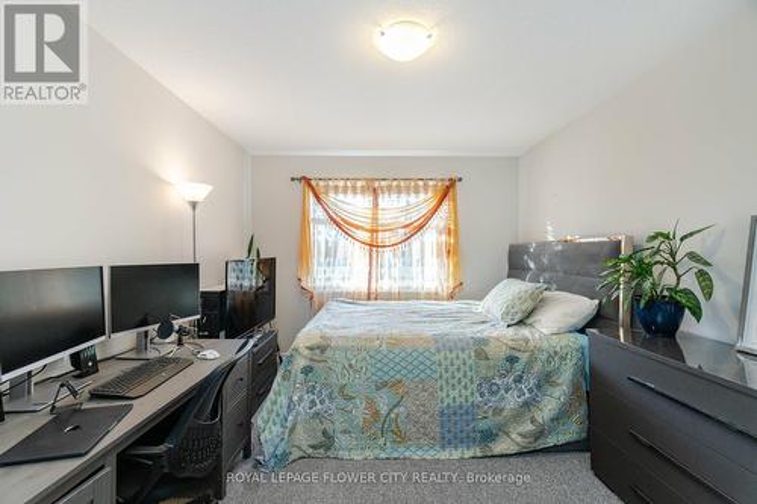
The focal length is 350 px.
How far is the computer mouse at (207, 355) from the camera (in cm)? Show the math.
Edges: (196, 355), (220, 354)
True size: about 13.4 cm
Apparent size = sqrt((220 - 196)^2 + (355 - 354)^2) = 24 px
Depth = focal length * true size / apparent size = 350 * 13.4 / 24 = 195.4 cm
